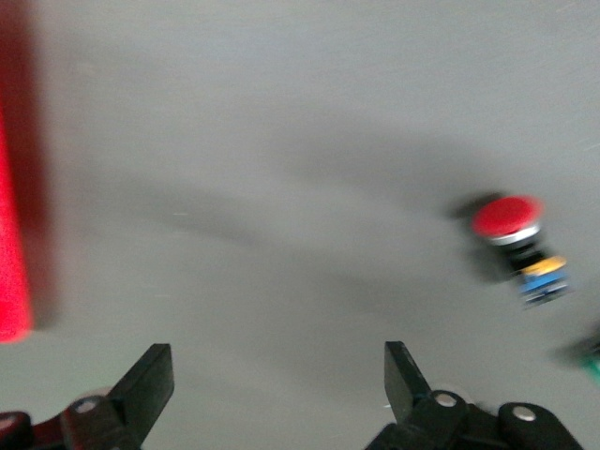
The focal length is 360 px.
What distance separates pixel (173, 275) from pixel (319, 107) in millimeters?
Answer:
Looks like 187 mm.
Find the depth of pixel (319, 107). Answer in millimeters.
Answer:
Estimated at 242 mm.
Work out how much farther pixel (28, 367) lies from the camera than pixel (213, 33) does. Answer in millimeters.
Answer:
The gap is 156 mm.
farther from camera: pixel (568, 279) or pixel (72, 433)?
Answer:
Pixel (568, 279).
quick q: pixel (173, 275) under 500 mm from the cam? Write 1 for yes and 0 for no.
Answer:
1
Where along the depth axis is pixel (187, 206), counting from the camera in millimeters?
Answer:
Estimated at 283 mm.
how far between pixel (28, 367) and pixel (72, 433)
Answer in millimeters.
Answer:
Estimated: 381 mm.
